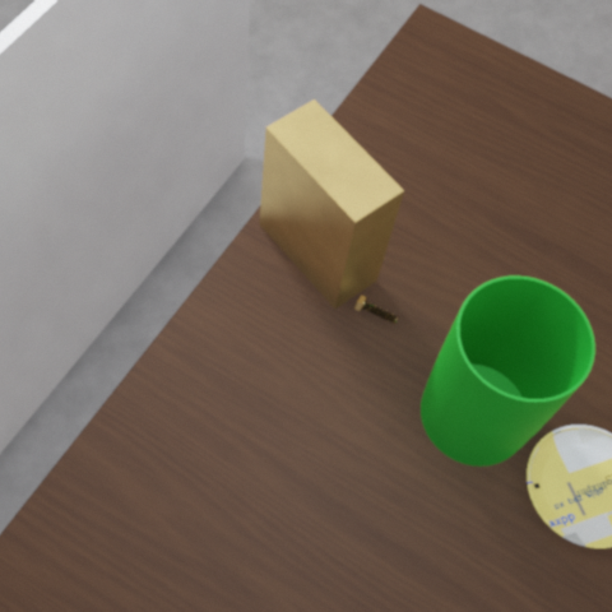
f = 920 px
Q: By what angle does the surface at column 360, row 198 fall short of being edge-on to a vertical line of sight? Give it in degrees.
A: 90°
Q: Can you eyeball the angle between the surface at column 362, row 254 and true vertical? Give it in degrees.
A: 0°
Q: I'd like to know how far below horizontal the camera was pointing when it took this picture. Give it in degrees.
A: 62°
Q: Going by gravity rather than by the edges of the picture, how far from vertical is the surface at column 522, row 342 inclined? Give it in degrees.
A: 1°
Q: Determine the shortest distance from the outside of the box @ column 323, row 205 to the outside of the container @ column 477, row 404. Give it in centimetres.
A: 13.5 centimeters
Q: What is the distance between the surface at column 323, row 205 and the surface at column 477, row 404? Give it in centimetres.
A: 26.9 centimeters
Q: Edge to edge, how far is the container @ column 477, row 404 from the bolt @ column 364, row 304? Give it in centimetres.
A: 7.8 centimeters
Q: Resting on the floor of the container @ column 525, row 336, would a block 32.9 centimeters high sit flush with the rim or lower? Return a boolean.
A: false
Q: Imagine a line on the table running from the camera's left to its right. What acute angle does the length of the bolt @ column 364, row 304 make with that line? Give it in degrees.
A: 27°
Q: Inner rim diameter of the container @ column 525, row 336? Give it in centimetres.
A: 13.0 centimeters
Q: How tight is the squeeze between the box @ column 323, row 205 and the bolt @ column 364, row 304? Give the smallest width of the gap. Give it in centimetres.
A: 0.7 centimeters
